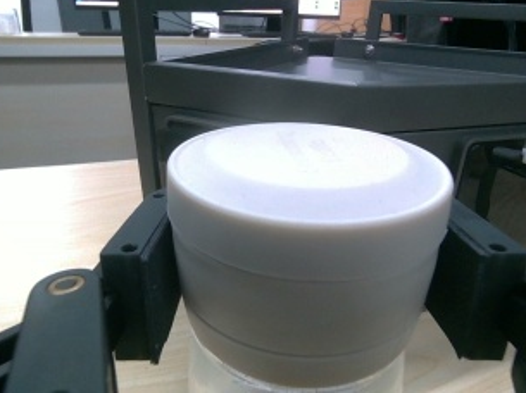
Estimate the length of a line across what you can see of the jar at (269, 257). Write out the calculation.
Real size ≈ 5.2 cm
Opposite edges: (176, 257), (435, 257)
Size in the image = 435 − 176 = 259 px
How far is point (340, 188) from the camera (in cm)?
7.0
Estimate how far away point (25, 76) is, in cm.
130.2
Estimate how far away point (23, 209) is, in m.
0.388
